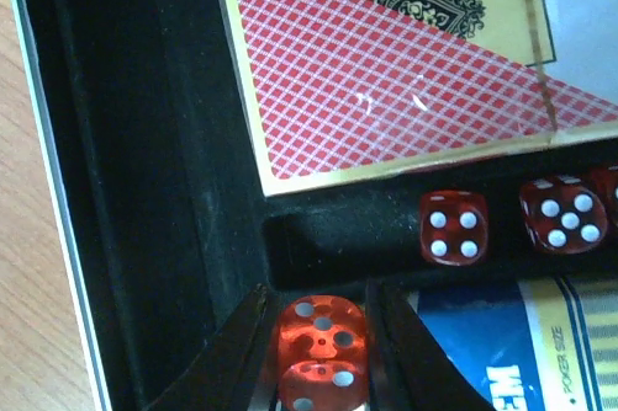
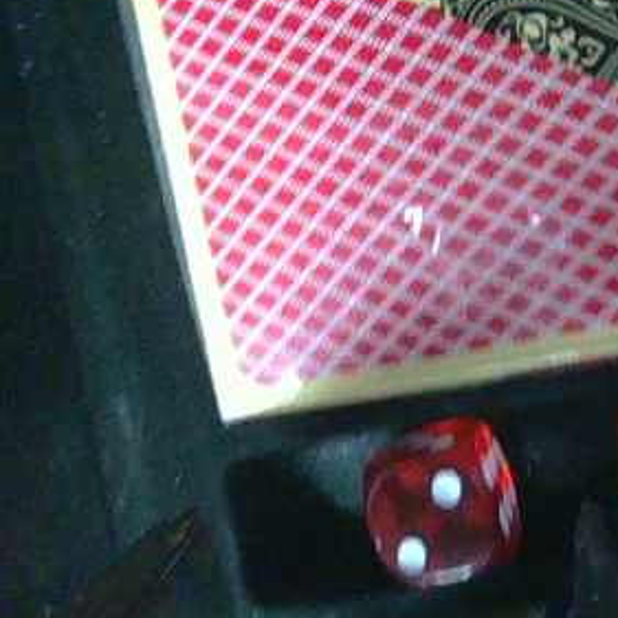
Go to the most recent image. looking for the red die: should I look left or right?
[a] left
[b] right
[b] right
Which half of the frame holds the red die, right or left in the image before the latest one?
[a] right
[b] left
[a] right
